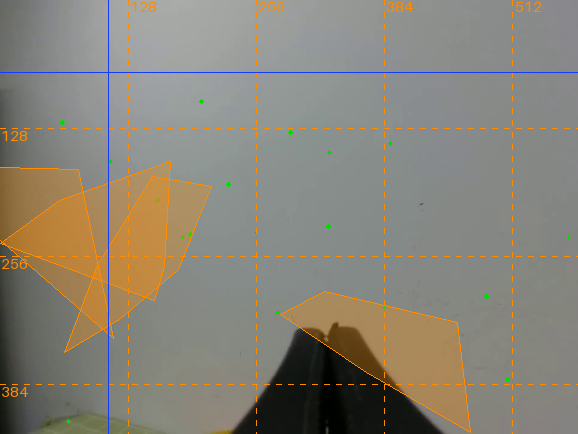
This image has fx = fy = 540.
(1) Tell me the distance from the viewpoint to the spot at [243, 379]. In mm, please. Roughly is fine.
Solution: 786
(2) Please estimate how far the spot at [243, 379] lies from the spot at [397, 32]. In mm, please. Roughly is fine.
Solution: 510
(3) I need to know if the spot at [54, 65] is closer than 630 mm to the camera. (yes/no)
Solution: no
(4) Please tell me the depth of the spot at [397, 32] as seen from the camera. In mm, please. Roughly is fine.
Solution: 573
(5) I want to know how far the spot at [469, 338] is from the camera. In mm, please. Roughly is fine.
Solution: 598
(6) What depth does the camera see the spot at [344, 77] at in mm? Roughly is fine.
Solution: 615
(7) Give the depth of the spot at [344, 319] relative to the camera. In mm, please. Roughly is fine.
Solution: 674
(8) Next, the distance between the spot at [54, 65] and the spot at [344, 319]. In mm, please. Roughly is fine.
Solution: 610
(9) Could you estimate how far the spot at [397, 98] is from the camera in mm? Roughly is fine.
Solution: 585
